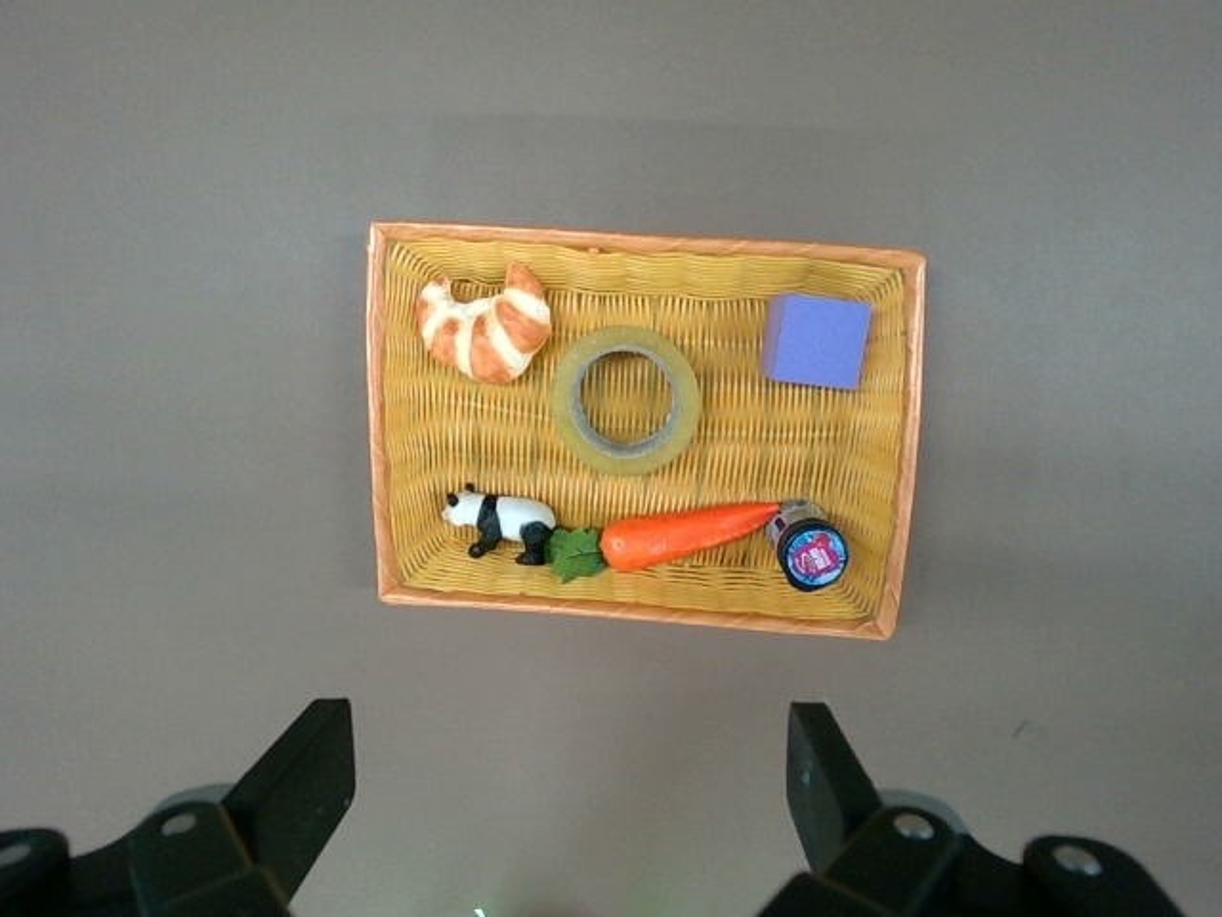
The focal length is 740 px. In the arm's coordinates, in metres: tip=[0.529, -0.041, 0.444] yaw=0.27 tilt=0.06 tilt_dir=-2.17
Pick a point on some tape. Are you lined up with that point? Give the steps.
Tape: pixel (642, 457)
Spot straight below the gripper: (630, 476)
Error right in the picture ~ 0.011 m
Error up in the picture ~ 0.016 m
Picture right, in the arm's axes = (cos(yaw), sin(yaw)) = (cos(0.27), sin(0.27)) = (0.964, 0.267)
Picture up, in the arm's axes = (-sin(yaw), cos(yaw)) = (-0.267, 0.964)
Move = error right * picture right + error up * picture up = 0.011 * (0.964, 0.267) + 0.016 * (-0.267, 0.964) = (0.006, 0.018) m
New position = tip + move = (0.529, -0.041) + (0.006, 0.018) = (0.535, -0.023) m
Length of the move = sqrt(0.006**2 + 0.018**2) = 0.019 m
Lined up (within 0.02 m)? 0.019 < 0.02, so yes
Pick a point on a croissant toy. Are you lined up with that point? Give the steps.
Croissant toy: pixel (489, 335)
Spot straight below the gripper: (630, 476)
Error right in the picture ~ -0.100 m
Error up in the picture ~ 0.110 m
Picture right, in the arm's axes = (cos(yaw), sin(yaw)) = (cos(0.27), sin(0.27)) = (0.964, 0.267)
Picture up, in the arm's axes = (-sin(yaw), cos(yaw)) = (-0.267, 0.964)
Move = error right * picture right + error up * picture up = -0.100 * (0.964, 0.267) + 0.110 * (-0.267, 0.964) = (-0.126, 0.079) m
New position = tip + move = (0.529, -0.041) + (-0.126, 0.079) = (0.403, 0.038) m
Length of the move = sqrt((-0.126)**2 + 0.079**2) = 0.149 m
Lined up (within 0.02 m)? 0.149 >= 0.02, so no
